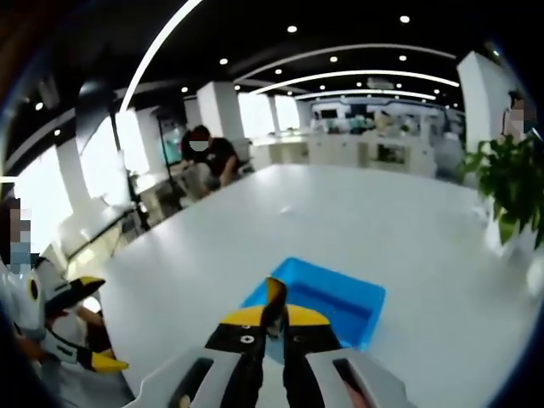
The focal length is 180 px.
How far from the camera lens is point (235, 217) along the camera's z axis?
0.591m

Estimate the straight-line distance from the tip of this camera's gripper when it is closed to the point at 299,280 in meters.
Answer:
0.189

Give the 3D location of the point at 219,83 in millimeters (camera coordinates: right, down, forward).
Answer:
(-1079, -2651, 2754)

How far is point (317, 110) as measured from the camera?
4.593 meters

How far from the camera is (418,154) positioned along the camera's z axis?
67.20 inches

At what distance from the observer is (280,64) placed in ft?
9.632

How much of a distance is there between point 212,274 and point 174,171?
2004mm

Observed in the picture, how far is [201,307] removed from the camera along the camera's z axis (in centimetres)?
28.5

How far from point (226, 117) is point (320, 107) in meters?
2.931

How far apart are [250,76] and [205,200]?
13.012ft

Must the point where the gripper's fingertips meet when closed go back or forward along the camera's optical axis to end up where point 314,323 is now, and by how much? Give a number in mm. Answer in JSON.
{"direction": "back", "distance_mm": 45}

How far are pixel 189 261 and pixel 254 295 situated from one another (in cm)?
25.2

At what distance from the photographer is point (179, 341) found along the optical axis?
218 mm

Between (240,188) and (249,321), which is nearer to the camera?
(249,321)

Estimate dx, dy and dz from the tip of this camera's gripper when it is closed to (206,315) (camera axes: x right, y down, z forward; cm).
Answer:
(-12.2, 11.3, 14.3)

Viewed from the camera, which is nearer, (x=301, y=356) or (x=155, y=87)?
(x=301, y=356)

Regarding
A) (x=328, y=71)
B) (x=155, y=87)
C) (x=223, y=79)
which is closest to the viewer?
(x=155, y=87)

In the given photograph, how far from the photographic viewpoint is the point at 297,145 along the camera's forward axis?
3378 millimetres

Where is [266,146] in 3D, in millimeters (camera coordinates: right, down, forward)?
(-129, -1211, 2947)

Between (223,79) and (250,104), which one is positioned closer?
(223,79)

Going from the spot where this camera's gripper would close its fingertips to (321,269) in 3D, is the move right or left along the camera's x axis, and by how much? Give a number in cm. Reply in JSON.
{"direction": "right", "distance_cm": 7.0}

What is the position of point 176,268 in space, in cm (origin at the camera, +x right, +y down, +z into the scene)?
(-24.5, 12.9, 39.3)

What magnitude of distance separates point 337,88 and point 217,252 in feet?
18.789

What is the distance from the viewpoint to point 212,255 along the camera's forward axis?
424 millimetres

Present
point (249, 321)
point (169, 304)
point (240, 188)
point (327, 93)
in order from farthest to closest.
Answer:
point (327, 93) > point (240, 188) > point (169, 304) > point (249, 321)

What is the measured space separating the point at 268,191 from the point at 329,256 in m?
0.453

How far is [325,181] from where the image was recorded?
29.69 inches
